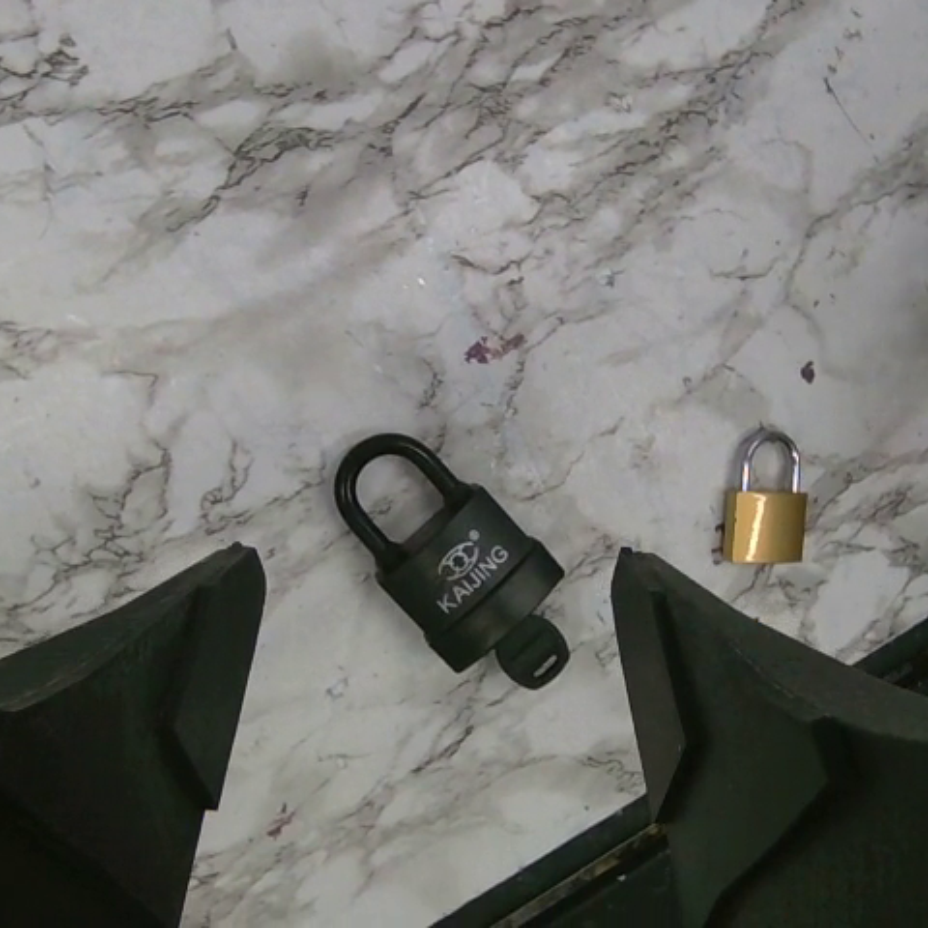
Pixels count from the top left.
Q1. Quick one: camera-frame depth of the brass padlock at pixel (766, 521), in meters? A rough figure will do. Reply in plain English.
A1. The brass padlock at pixel (766, 521) lies at roughly 0.32 meters from the camera.

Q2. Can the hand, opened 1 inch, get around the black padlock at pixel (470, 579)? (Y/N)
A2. N

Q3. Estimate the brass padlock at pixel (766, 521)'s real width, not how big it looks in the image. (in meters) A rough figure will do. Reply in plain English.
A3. The breadth of the brass padlock at pixel (766, 521) is about 0.03 meters.

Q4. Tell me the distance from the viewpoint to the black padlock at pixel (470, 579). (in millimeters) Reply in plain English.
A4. The black padlock at pixel (470, 579) lies at roughly 276 millimeters from the camera.

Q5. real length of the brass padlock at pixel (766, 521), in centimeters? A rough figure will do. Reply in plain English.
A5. End to end, the brass padlock at pixel (766, 521) spans about 6 centimeters.

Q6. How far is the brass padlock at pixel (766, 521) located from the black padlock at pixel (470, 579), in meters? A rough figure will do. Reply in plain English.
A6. The distance separating the brass padlock at pixel (766, 521) and the black padlock at pixel (470, 579) is roughly 0.14 meters.

